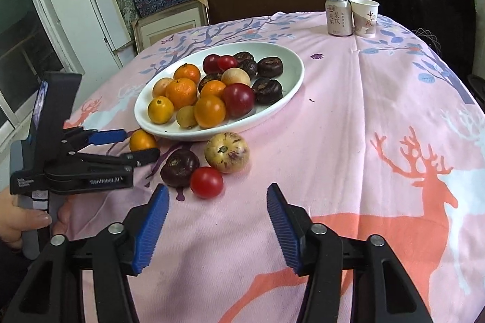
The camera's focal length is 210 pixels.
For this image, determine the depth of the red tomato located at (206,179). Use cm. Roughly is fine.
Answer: 18cm.
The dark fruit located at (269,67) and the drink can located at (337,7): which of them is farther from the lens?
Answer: The drink can.
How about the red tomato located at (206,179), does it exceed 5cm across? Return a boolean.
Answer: False
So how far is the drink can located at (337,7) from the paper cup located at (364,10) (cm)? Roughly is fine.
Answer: 6cm.
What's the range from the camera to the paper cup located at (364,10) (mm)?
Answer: 310mm.
